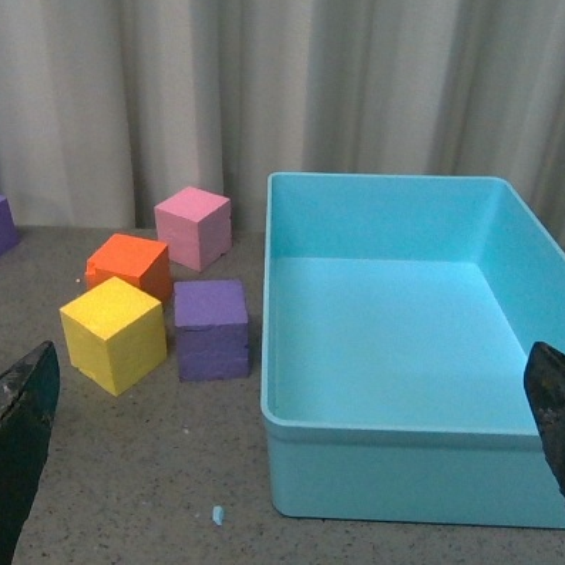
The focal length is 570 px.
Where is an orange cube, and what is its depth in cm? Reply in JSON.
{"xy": [137, 259], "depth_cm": 52.4}
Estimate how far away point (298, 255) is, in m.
0.64
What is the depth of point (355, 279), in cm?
59.8
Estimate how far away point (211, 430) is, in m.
0.43
